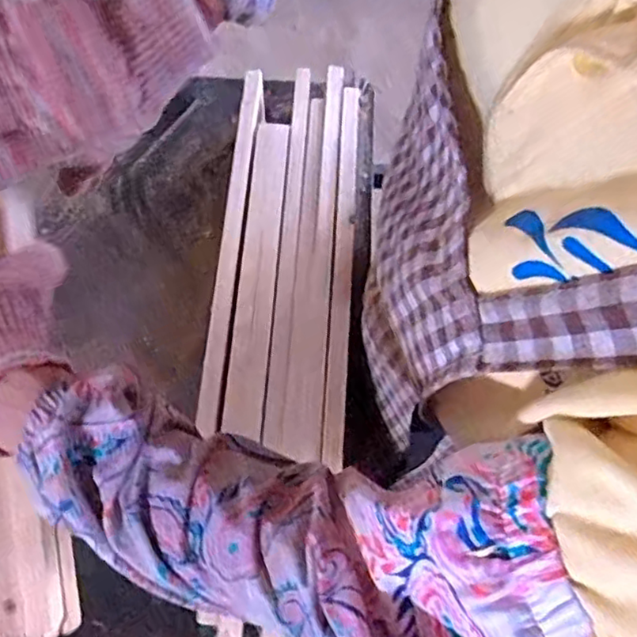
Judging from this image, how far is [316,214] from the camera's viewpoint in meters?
0.558

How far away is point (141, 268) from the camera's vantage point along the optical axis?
60.6cm

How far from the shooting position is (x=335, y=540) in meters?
0.265

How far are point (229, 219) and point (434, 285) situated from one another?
0.314 m

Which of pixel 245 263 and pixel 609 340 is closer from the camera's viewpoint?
pixel 609 340

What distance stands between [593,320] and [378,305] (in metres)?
0.270

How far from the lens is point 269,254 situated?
1.757 feet

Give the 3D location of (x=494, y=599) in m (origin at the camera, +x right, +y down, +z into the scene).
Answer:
(0.056, 0.089, 0.204)

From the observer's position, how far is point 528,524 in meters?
0.203

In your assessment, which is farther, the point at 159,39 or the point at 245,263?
the point at 245,263

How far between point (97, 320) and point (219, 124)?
0.259 meters

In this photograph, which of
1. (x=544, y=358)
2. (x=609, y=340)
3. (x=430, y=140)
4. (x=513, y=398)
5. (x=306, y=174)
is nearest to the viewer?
(x=609, y=340)

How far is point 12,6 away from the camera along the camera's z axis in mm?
332

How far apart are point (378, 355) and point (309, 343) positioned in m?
0.061

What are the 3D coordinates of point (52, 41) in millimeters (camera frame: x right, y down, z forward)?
(-145, -151, 335)

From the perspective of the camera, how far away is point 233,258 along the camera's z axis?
0.529 meters

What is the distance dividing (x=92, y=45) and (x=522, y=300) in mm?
275

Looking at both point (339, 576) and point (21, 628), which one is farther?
point (21, 628)

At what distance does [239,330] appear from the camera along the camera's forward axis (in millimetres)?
504

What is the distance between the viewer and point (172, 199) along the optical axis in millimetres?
650

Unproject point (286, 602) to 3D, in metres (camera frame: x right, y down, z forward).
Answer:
(-0.014, 0.124, 0.272)

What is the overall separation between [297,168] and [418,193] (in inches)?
10.35

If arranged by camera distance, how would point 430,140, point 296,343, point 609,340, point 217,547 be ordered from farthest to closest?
point 296,343 → point 430,140 → point 217,547 → point 609,340
